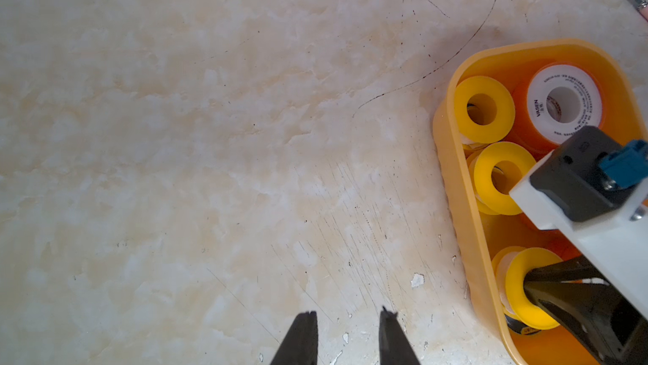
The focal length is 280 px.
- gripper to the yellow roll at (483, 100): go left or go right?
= right
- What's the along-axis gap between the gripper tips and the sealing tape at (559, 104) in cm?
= 19.1
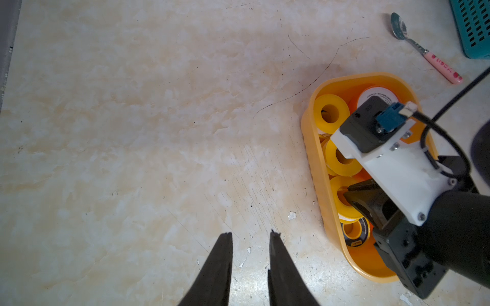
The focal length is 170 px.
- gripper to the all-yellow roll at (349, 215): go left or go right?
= right
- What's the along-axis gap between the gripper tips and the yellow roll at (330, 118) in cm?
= 19.4
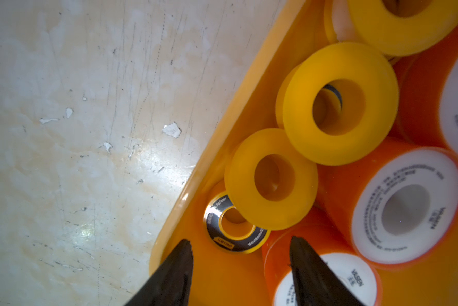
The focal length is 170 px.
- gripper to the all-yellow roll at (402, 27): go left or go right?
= right
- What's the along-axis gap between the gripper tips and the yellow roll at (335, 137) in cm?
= 2.8
